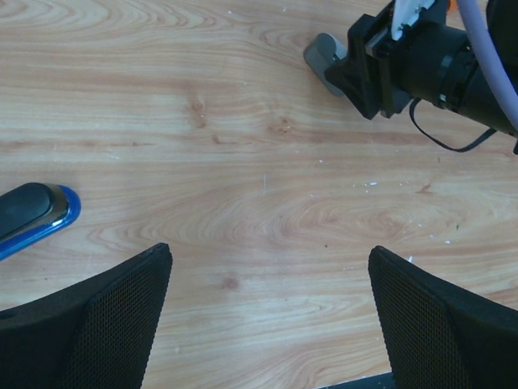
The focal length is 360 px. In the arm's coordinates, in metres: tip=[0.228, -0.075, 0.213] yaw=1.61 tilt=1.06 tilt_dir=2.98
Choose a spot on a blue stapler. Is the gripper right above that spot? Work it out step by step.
Blue stapler: pixel (34, 210)
Going straight down, the gripper lands at: (197, 255)
Error right in the image ≈ -0.123 m
Error up in the image ≈ 0.028 m
Image right, in the arm's axes = (cos(yaw), sin(yaw)) = (cos(1.61), sin(1.61)) = (-0.039, 0.999)
Image up, in the arm's axes = (-sin(yaw), cos(yaw)) = (-0.999, -0.039)
Move = error right · image right + error up · image up = -0.123 · (-0.039, 0.999) + 0.028 · (-0.999, -0.039) = (-0.023, -0.124) m
Goal = tip + move = (0.228, -0.075) + (-0.023, -0.124) = (0.205, -0.199) m
Distance to move = √((-0.023)² + (-0.124)²) = 0.126 m
Lined up (within 0.02 m)? 0.126 ≥ 0.02, so no
